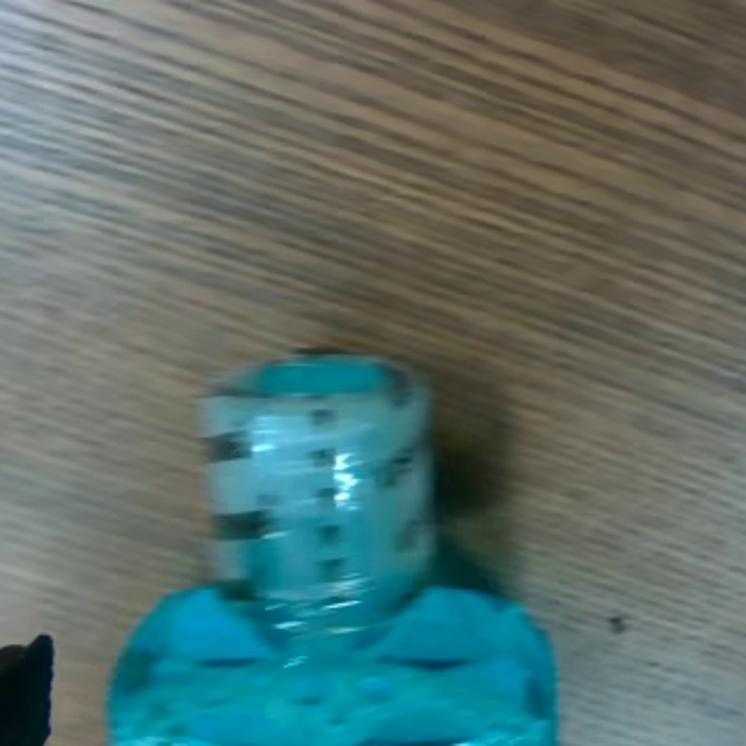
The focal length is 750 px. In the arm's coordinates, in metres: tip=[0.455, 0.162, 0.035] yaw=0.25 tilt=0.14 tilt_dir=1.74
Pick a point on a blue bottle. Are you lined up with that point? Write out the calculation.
Blue bottle: pixel (332, 689)
Going straight down, the gripper lands at: (403, 640)
Gap right in the picture ≈ -0.010 m
Gap up in the picture ≈ -0.006 m
Picture right, in the arm's axes = (cos(yaw), sin(yaw)) = (cos(0.25), sin(0.25)) = (0.969, 0.247)
Picture up, in the arm's axes = (-sin(yaw), cos(yaw)) = (-0.247, 0.969)
Move = gap right * picture right + gap up * picture up = -0.010 * (0.969, 0.247) + (-0.006) * (-0.247, 0.969) = (-0.008, -0.008) m
Goal = tip + move = (0.455, 0.162) + (-0.008, -0.008) = (0.447, 0.154) m
Length of the move = sqrt((-0.008)^2 + (-0.008)^2) = 0.011 m
Lined up (within 0.02 m)? 0.011 < 0.02, so yes
